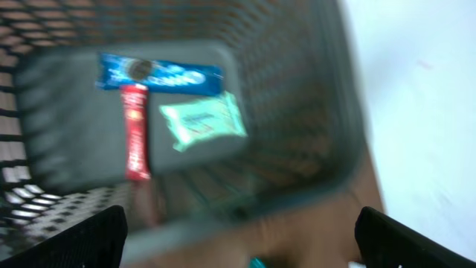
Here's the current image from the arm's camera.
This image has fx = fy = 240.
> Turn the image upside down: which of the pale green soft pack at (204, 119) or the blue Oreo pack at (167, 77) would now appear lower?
the blue Oreo pack
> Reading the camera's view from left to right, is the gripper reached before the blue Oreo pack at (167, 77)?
no
